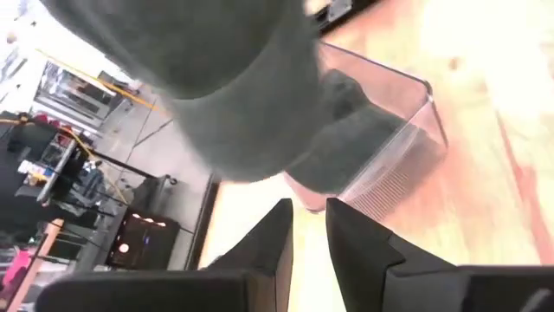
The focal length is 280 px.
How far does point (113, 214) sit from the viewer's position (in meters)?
2.580

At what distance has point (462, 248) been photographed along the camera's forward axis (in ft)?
0.813

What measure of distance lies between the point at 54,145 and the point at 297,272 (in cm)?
268.8

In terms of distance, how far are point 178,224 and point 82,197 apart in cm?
109.8

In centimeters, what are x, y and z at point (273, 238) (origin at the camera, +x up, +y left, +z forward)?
(-2.0, 0.1, 7.1)

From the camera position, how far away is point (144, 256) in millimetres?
2267

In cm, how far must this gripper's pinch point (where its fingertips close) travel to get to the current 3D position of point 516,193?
23.3

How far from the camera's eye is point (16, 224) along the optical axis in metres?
2.101

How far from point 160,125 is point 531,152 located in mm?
4607

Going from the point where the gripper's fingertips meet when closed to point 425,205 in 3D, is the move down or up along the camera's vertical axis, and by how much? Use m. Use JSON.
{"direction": "down", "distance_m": 0.029}

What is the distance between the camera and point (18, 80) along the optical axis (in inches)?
151.09

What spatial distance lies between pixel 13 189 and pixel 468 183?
9.372 ft

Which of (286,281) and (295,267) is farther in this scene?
(295,267)

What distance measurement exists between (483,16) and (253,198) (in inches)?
16.47

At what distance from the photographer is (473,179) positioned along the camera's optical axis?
267 mm

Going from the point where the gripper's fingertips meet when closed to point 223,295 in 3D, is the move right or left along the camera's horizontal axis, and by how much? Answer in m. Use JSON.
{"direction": "left", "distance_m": 0.017}

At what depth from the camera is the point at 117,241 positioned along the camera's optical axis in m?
2.195

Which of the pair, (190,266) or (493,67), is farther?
(190,266)

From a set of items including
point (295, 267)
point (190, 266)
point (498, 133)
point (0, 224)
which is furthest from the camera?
point (0, 224)

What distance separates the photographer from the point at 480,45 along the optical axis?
32.7cm

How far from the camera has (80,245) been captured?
2343mm

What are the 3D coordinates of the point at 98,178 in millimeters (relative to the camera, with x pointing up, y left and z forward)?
(-214, 1940, 2978)

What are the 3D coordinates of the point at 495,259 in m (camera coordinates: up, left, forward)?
(-0.083, -0.178, 0.228)

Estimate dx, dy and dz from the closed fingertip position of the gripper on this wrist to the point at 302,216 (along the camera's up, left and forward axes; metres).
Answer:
(-0.063, -0.023, 0.291)

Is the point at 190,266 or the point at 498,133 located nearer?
the point at 498,133

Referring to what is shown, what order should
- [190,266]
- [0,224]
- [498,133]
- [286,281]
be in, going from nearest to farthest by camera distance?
[286,281] < [498,133] < [190,266] < [0,224]

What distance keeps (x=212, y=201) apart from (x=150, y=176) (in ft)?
9.170
